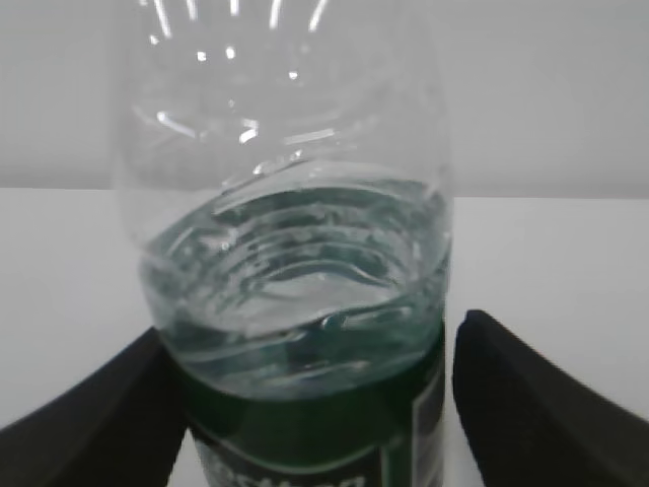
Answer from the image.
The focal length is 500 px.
(1) Please give distance of the surface at (626,152) from the surface at (611,345).
Solution: My estimate is 5.8 inches.
(2) Could you estimate how far the surface at (145,370) is from the camera?
Solution: About 3.5 inches from the camera.
(3) Which is the closer of the two, the surface at (382,96) or the surface at (138,455)?
Solution: The surface at (138,455) is nearer.
(4) Which has the larger distance to the camera, the surface at (611,345) or the surface at (479,216)?
Solution: The surface at (479,216), I'd say.
(5) So how far away from us is the surface at (626,152) in this picture?
Solution: Looks like 11.2 inches.
